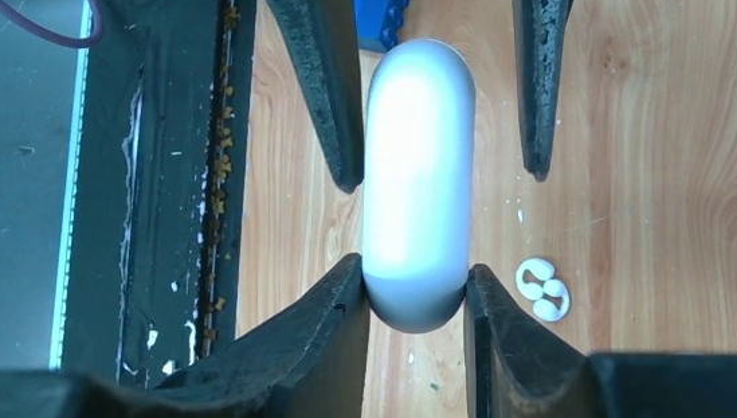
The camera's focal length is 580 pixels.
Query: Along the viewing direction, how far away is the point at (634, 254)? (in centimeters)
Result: 36.5 cm
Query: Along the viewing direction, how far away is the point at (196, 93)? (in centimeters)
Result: 48.2 cm
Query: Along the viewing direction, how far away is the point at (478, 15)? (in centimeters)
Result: 41.3 cm
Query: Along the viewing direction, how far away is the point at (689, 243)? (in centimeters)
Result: 35.4 cm
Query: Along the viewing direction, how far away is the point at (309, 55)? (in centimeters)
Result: 11.8 cm
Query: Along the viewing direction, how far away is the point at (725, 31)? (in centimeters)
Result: 35.7 cm
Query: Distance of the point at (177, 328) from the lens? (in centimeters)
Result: 47.0 cm
